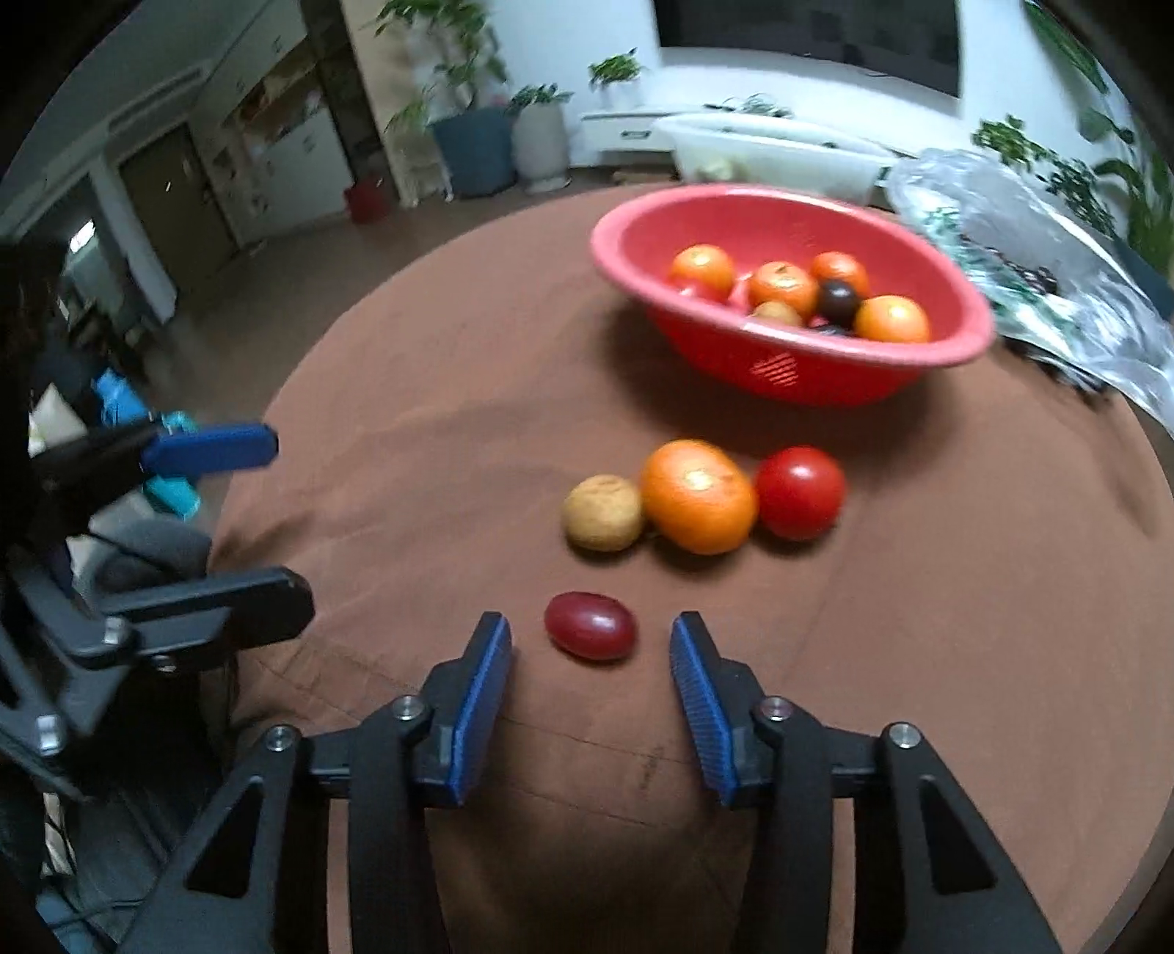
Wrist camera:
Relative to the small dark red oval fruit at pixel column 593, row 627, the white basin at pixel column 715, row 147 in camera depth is farther.
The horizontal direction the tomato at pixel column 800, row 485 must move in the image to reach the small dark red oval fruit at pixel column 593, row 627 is left.
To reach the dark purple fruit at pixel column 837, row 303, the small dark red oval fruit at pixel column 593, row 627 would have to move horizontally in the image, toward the right.
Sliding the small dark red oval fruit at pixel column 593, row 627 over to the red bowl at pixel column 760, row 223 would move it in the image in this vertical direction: up.
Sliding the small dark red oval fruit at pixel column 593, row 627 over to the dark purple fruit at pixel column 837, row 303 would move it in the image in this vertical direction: up.
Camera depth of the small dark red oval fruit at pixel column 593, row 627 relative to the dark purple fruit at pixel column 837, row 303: closer.
